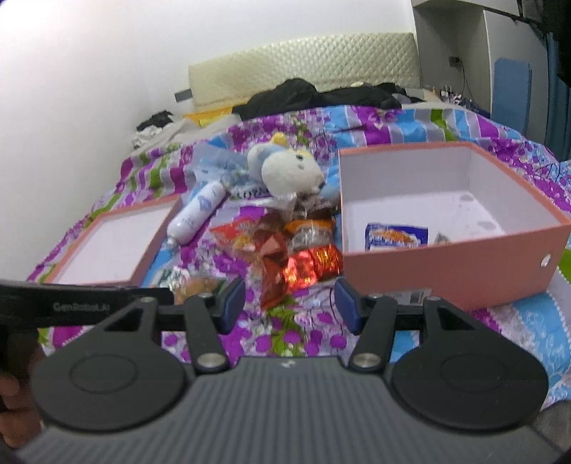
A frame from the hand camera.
Prompt: The white bottle at x=196, y=217 — depth? Tell me briefly.
Response: Roughly 0.548 meters from the viewpoint.

Prompt: Quick one: the plush toy at x=289, y=171 or point x=511, y=203, which is farther out from the camera? Tell me briefly.
Response: The plush toy at x=289, y=171 is the farther one.

Prompt: Calculate the distance from the white bottle at x=196, y=217 to the open salmon box at x=445, y=263. Tell me briefly.
Response: That's roughly 0.481 meters.

Prompt: How far does the camera sit from the blue snack packet at x=395, y=237? Tell me briefly.
Response: That's 0.416 meters.

Prompt: What's the spatial distance between the blue snack packet at x=395, y=237 and the box lid at x=114, y=246? Tell me briefly.
Response: Estimated: 0.640 meters.

Prompt: How far back from the lens is the box lid at x=114, y=246? Tell me briefly.
Response: Maybe 0.564 meters.

Prompt: Distance of point x=437, y=274 from the lens? Tell me briefly.
Response: Maybe 0.237 meters.

Prompt: Work out how far the open salmon box at x=445, y=263 is from the camera's viewpoint. Tell me briefly.
Response: Estimated at 0.228 meters.

